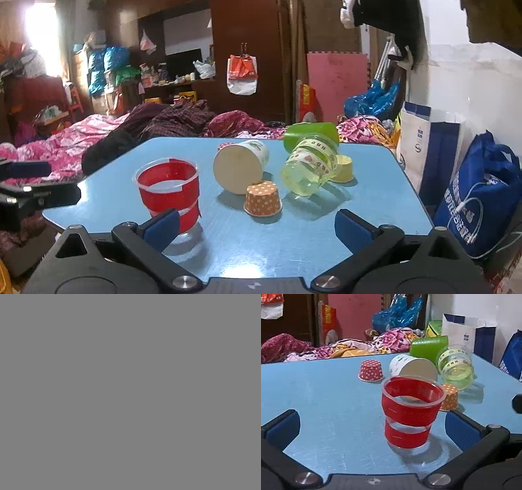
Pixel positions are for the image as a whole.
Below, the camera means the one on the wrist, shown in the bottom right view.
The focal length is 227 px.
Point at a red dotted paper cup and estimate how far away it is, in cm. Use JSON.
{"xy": [370, 370], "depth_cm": 43.6}
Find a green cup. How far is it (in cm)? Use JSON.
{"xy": [427, 345], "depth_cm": 47.6}
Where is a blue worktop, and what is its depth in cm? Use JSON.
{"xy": [323, 399], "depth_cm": 37.9}
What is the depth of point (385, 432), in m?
0.28
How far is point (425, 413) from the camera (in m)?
0.23
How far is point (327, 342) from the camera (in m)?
2.50
